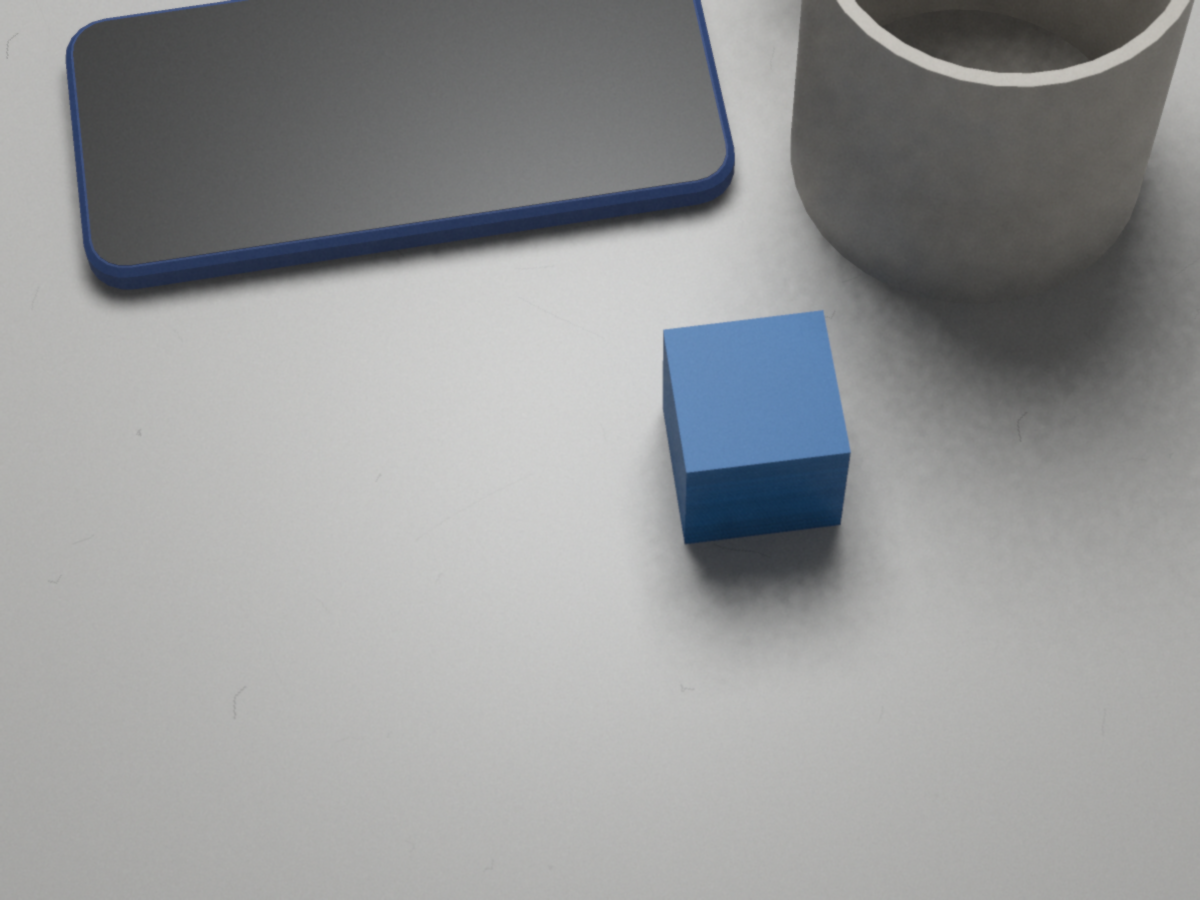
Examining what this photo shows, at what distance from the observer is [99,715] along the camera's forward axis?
559 mm

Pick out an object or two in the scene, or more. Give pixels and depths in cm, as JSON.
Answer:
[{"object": "phone", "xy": [381, 127], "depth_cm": 61.3}]

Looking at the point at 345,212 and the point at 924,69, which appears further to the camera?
the point at 345,212

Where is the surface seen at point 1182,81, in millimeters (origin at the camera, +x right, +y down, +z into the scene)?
(130, -82, 626)

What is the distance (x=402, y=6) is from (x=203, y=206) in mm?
67

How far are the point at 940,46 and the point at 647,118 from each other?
69mm

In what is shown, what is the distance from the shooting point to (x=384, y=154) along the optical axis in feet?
2.002

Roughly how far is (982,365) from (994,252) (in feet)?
0.085

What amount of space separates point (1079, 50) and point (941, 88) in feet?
0.335

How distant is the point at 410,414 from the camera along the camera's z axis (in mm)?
590

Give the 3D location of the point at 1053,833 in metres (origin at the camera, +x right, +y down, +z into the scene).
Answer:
(0.088, 0.074, 0.545)

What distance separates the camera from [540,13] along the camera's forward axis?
62.7 centimetres

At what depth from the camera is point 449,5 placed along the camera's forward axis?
0.628 meters

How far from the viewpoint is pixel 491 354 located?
596mm

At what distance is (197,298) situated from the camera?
1.980 ft

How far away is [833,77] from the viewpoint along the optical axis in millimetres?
559

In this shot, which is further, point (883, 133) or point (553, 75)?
point (553, 75)
